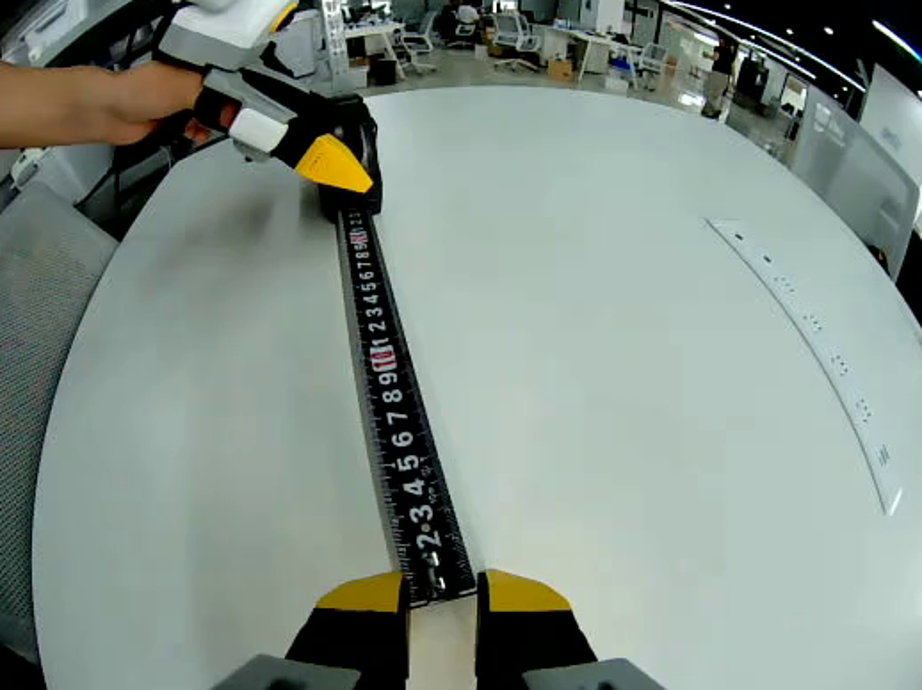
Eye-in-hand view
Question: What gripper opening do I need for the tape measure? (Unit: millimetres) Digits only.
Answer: 24

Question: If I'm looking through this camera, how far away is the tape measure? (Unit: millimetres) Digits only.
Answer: 114

